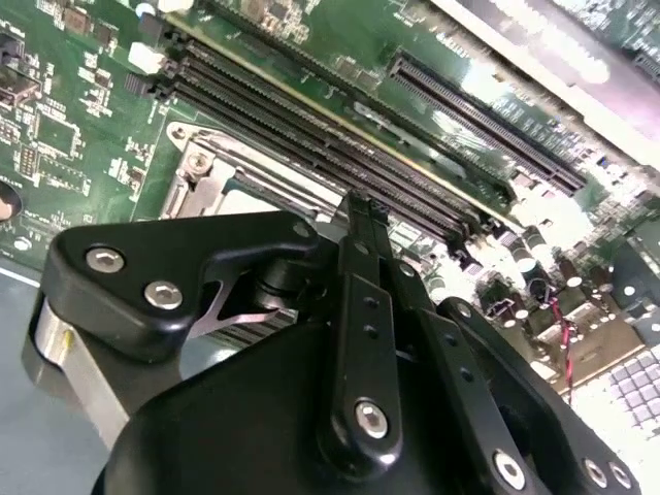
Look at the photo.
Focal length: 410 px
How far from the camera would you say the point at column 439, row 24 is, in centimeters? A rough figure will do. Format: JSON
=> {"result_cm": 8}
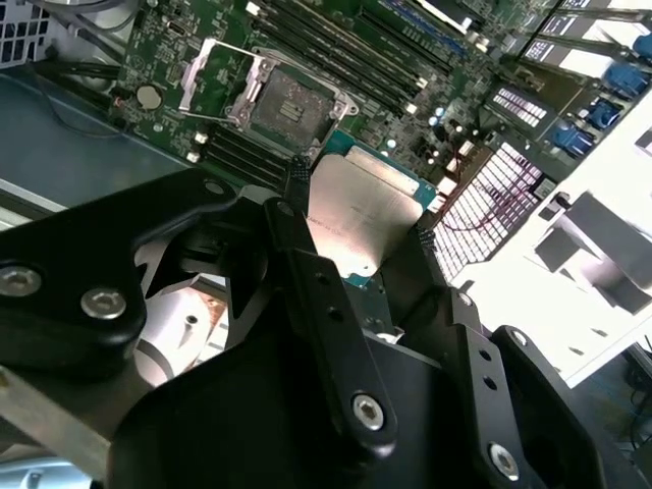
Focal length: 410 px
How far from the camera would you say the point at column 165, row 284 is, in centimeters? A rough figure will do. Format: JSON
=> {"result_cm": 10}
